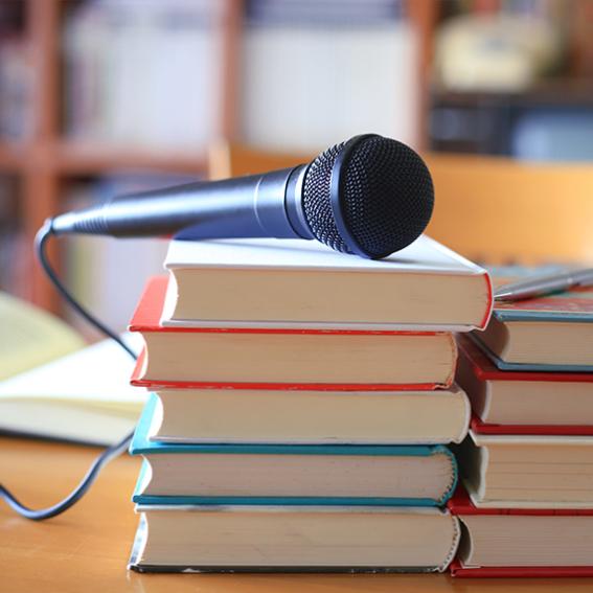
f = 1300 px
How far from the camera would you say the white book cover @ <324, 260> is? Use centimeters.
Around 53.6 centimeters
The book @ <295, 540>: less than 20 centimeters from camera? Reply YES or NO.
NO
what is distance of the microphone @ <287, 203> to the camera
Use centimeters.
Around 57.2 centimeters
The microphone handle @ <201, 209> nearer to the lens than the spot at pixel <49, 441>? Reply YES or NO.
YES
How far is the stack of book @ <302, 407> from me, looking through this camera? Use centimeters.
Around 53.6 centimeters
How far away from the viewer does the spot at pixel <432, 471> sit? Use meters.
Around 0.542 meters
